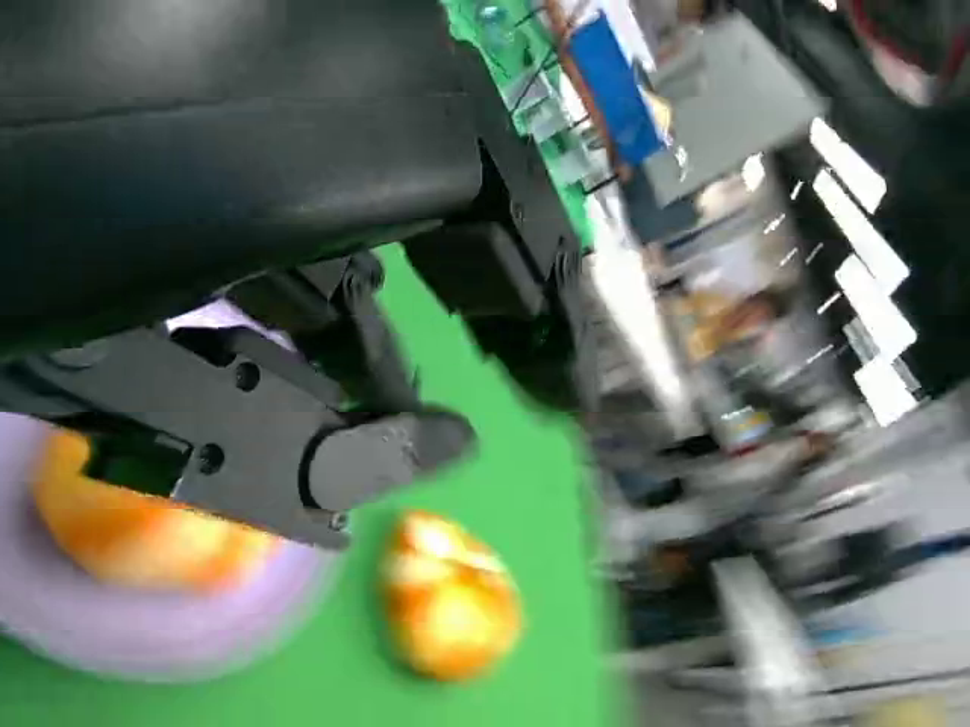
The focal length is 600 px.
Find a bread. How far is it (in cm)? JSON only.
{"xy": [129, 523], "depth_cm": 21.8}
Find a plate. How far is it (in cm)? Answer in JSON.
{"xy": [150, 636], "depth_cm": 23.7}
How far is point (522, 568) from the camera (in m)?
0.56
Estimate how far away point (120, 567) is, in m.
0.22
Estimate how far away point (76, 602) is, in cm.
22.3
